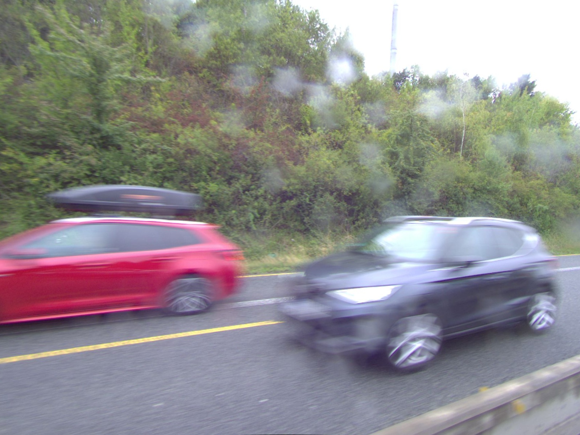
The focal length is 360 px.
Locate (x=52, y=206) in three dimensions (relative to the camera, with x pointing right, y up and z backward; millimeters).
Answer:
(-6869, 301, -10260)

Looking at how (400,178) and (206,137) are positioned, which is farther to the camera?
(400,178)

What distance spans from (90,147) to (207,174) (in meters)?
4.71

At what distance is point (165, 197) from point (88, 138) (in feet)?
9.55

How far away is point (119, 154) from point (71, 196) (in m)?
1.82

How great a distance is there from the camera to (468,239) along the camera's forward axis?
21.2 feet

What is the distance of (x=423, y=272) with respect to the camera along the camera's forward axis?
466 cm

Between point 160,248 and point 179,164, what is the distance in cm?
878

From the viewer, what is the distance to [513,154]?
2964 centimetres

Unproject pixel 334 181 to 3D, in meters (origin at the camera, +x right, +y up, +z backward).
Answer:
(1.92, 1.49, -15.48)

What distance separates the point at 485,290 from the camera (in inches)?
165

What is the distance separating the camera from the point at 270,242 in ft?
20.2

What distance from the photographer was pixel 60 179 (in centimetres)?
1138

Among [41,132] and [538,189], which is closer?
[41,132]

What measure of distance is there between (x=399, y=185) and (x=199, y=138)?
982 centimetres

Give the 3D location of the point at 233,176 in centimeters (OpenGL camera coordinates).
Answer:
(-228, 157, -1421)

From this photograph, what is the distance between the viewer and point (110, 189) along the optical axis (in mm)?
11083

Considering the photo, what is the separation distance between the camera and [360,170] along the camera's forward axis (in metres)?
17.2

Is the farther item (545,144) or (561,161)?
(545,144)

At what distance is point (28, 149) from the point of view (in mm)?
10708

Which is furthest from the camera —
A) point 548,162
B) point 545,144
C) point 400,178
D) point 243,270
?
point 545,144

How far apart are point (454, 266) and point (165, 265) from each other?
388cm

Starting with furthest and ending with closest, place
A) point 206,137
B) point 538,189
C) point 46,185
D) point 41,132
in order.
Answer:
point 538,189, point 206,137, point 41,132, point 46,185
